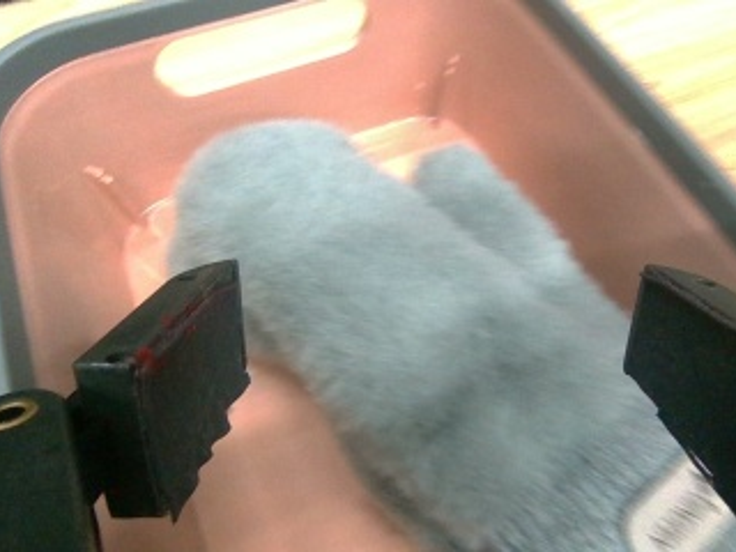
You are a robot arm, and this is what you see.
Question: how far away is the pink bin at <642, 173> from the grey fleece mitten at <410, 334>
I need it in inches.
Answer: roughly 3.8 in

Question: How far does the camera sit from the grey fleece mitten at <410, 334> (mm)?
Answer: roughly 140 mm

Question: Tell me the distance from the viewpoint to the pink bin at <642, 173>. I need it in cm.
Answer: roughly 16.1 cm

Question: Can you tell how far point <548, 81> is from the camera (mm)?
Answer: roughly 187 mm

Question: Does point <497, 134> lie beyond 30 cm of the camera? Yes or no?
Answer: no

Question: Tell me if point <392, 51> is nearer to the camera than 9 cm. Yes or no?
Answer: no

